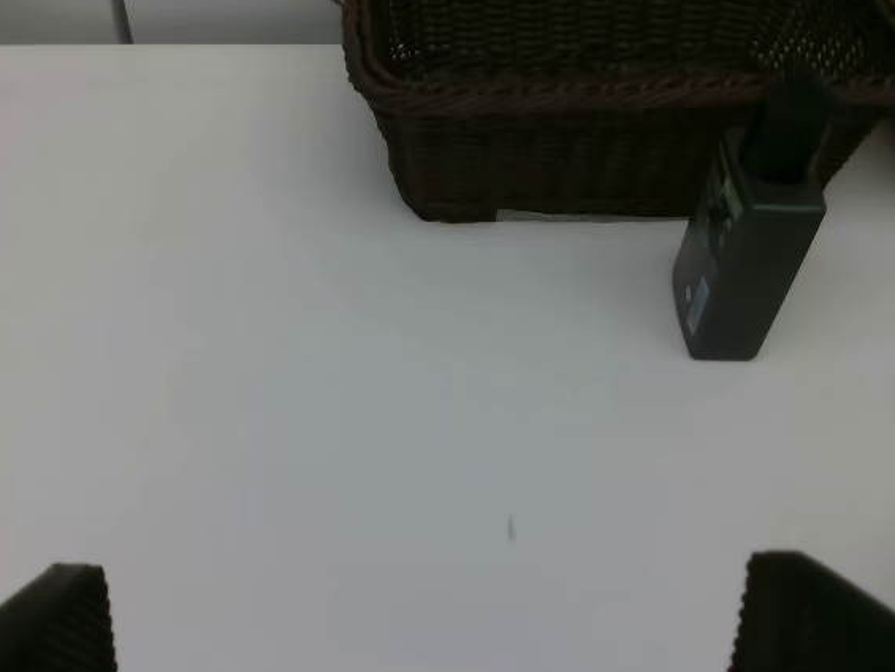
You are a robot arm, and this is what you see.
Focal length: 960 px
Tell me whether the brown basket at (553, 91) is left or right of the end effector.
Right
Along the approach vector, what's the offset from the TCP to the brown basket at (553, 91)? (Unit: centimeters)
Around 37 cm
